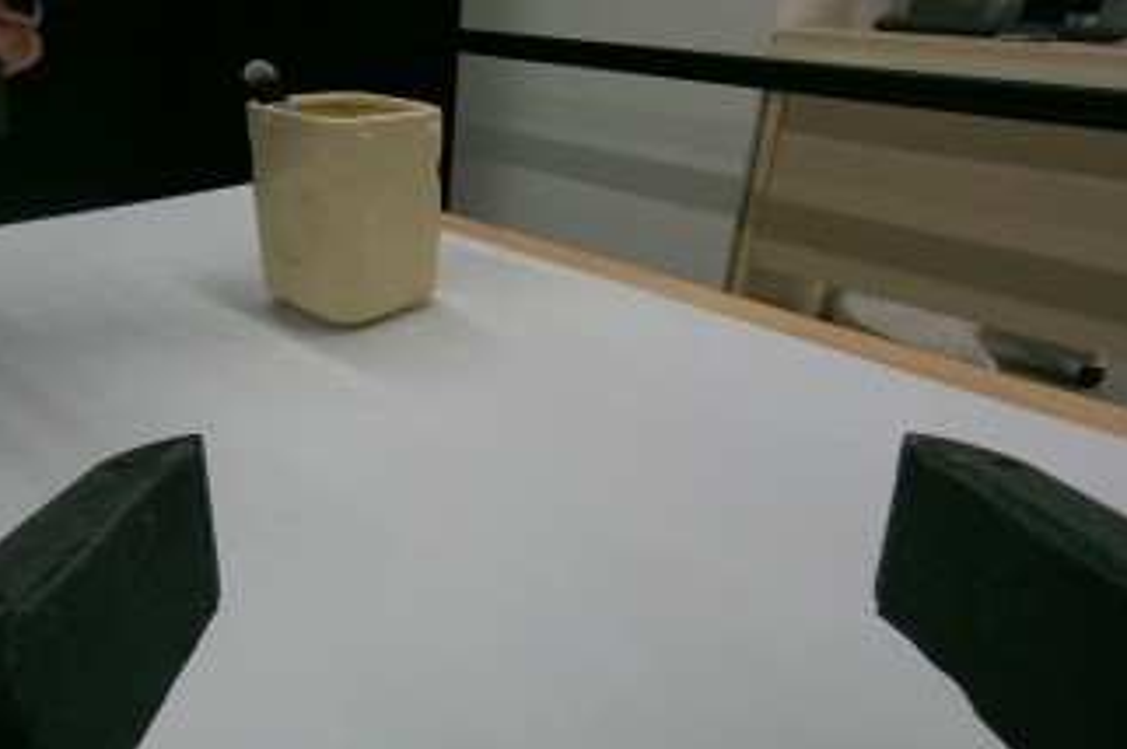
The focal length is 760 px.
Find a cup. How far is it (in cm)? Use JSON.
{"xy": [344, 148], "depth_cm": 36.3}
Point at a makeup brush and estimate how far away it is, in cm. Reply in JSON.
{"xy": [257, 75], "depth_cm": 40.2}
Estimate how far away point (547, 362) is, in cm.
39.4
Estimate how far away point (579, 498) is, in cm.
29.0
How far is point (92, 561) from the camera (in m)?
0.069
